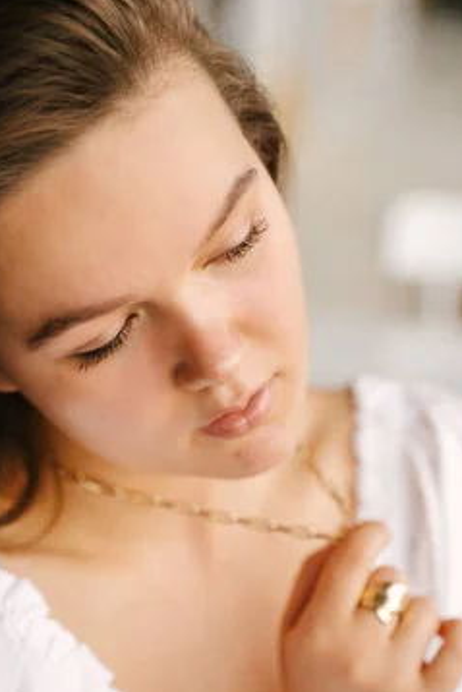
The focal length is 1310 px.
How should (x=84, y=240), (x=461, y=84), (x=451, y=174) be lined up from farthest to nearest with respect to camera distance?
(x=461, y=84) → (x=451, y=174) → (x=84, y=240)

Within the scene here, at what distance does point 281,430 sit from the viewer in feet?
2.63

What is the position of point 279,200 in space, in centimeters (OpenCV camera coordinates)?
(3, -9, 83)

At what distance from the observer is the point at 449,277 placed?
1.70 meters

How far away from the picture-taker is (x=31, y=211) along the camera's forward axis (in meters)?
0.71

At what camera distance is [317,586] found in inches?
32.8

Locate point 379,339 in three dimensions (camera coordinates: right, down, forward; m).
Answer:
(0.19, -0.01, 1.70)

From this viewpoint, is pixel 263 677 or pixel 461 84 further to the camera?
pixel 461 84

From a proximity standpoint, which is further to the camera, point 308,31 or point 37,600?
point 308,31

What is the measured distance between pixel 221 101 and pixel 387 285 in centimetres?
286

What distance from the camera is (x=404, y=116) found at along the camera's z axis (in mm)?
5110

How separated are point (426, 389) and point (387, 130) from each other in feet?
13.3

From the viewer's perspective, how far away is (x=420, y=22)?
21.2 ft

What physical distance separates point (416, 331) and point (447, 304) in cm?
6

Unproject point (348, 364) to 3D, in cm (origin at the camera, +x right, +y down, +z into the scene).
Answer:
(15, 2, 167)

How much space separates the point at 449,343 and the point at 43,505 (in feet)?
2.86

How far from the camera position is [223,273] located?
766 millimetres

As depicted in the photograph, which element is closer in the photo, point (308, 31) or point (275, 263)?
point (275, 263)

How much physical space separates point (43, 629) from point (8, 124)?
0.35 metres

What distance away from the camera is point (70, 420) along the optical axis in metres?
0.80

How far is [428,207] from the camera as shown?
171 cm

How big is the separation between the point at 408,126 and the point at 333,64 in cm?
45

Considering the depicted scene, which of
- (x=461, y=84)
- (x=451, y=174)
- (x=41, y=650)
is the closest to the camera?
(x=41, y=650)
